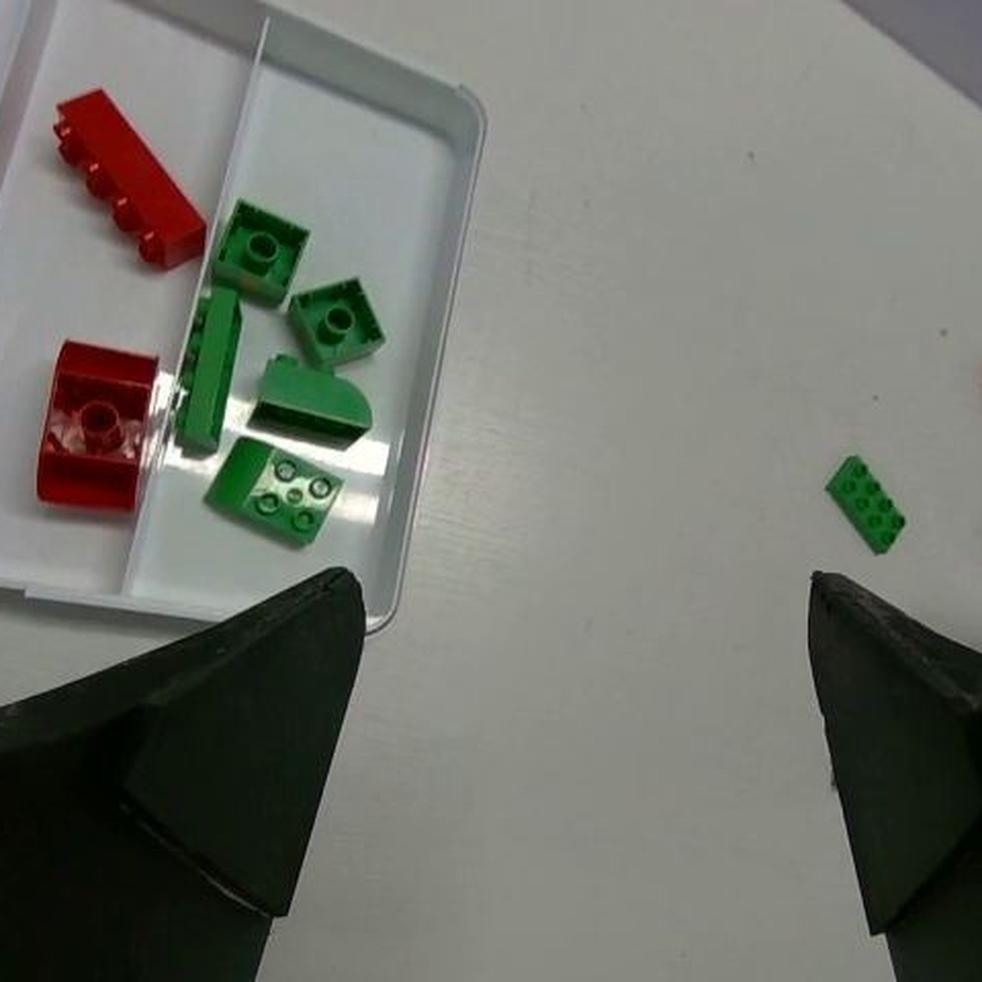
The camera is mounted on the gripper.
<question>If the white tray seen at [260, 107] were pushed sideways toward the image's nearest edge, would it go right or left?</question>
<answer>left</answer>
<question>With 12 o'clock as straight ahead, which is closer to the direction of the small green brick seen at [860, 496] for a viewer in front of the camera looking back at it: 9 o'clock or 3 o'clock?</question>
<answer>9 o'clock</answer>
